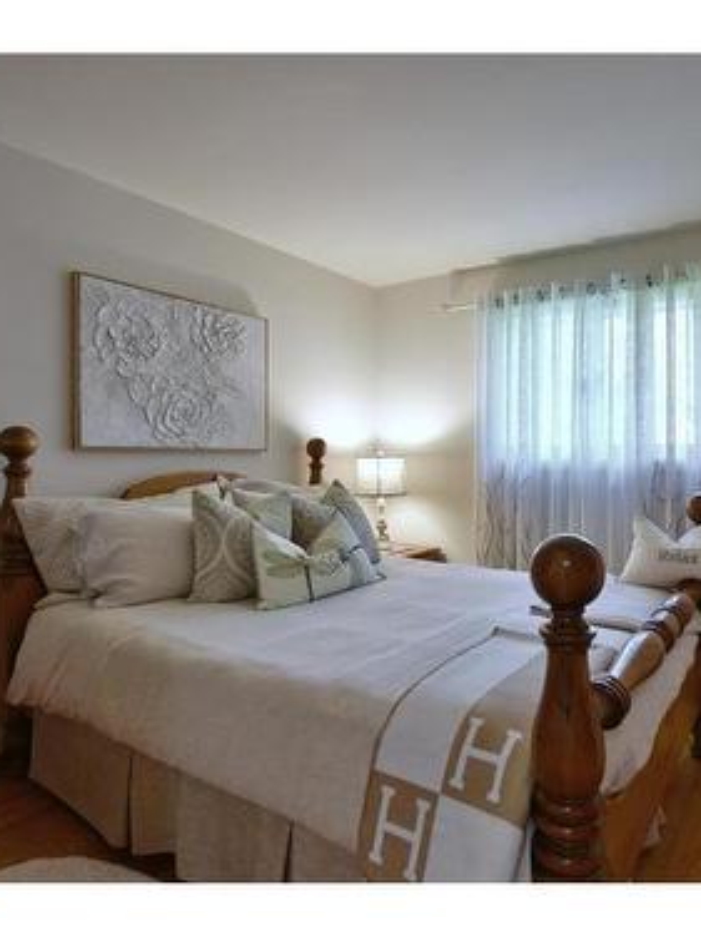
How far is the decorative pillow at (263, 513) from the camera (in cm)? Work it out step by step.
Opposite edges: (227, 491), (292, 534)
True size ≈ 30.0 cm
Size in pixels = sqrt((292 - 227)^2 + (534 - 491)^2) = 78 px
Focal length ≈ 570 px
Distance from the camera = focal length * true size / size in pixels = 570 * 30.0 / 78 = 219.2 cm
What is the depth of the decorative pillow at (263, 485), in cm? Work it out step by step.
Opposite edges: (227, 482), (314, 491)
True size ≈ 40.6 cm
Size in pixels = sqrt((314 - 227)^2 + (491 - 482)^2) = 87 px
Distance from the camera = focal length * true size / size in pixels = 570 * 40.6 / 87 = 266.0 cm
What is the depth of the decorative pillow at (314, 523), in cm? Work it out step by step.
Opposite edges: (307, 495), (307, 549)
True size ≈ 20.9 cm
Size in pixels = 549 - 495 = 54 px
Distance from the camera = focal length * true size / size in pixels = 570 * 20.9 / 54 = 220.6 cm
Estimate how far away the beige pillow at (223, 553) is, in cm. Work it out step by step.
Opposite edges: (223, 498), (220, 603)
True size ≈ 36.2 cm
Size in pixels = sqrt((223 - 220)^2 + (603 - 498)^2) = 105 px
Distance from the camera = focal length * true size / size in pixels = 570 * 36.2 / 105 = 196.5 cm
